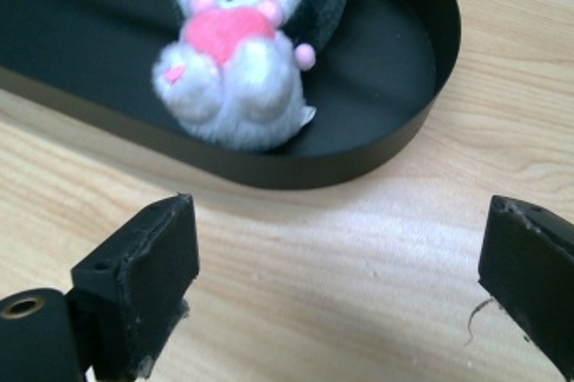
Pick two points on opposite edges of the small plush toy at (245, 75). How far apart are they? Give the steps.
True span: about 5.1 cm
Edge pixels: (154, 75), (300, 75)
Span in pixels = 300 - 154 = 146 px
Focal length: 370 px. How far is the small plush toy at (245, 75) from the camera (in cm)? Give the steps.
Depth = focal length * true span / span in pixels = 370 * 5.1 / 146 = 12.9 cm
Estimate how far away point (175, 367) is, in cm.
13.2
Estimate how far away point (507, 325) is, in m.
0.14
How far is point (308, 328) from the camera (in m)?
0.14
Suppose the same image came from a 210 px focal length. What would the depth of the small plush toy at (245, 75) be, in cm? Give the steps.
Depth = focal length * true span / span in pixels = 210 * 5.1 / 146 = 7.3 cm
